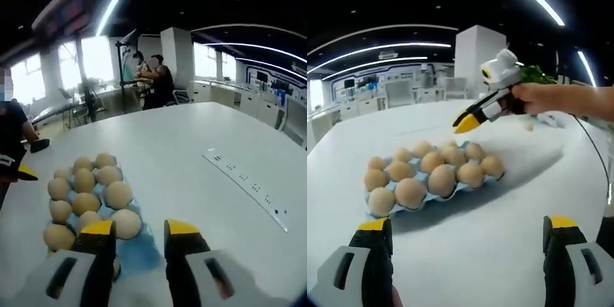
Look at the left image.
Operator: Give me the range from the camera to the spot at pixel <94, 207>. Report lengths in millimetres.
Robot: 157 millimetres
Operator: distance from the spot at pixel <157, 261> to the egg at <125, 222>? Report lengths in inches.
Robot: 2.4 inches
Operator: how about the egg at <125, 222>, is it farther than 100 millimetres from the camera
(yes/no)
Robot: Yes
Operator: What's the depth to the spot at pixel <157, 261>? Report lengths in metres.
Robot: 0.114 metres
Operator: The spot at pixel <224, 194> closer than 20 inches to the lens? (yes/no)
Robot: Yes
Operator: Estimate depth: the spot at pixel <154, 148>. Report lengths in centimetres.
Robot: 37.2 centimetres
